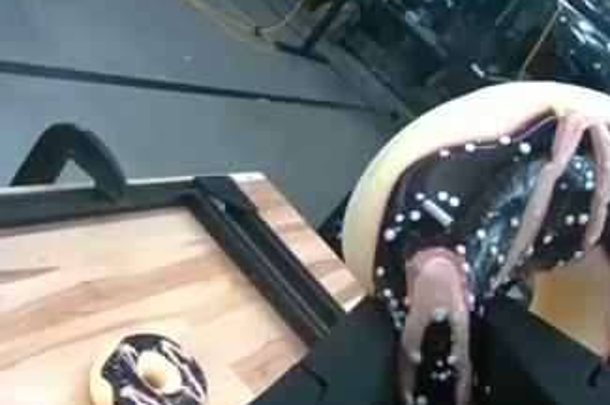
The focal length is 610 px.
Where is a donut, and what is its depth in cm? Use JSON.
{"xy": [147, 383], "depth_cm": 42.5}
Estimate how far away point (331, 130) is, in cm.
429.5
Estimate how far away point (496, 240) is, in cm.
9.3
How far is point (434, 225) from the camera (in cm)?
9.0
